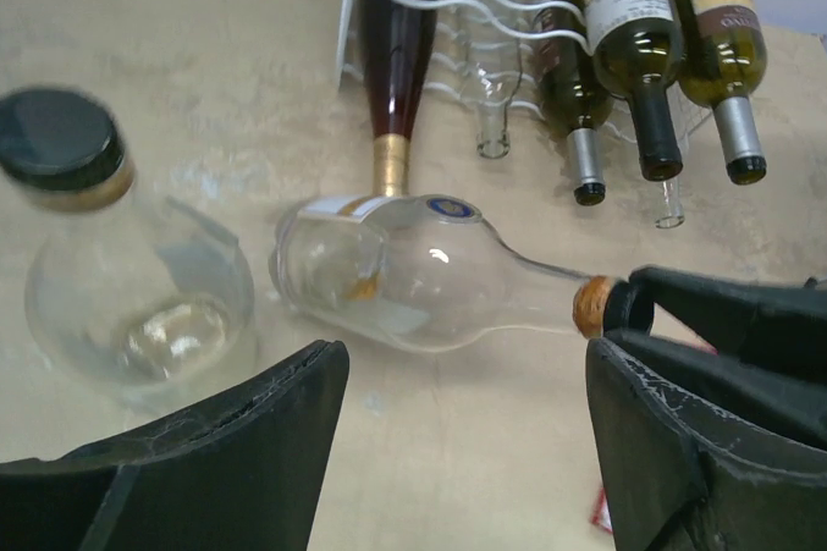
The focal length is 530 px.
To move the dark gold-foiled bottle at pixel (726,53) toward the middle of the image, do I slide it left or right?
left
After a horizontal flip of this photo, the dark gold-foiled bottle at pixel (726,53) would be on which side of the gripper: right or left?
left
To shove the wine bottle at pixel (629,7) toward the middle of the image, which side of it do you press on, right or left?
right
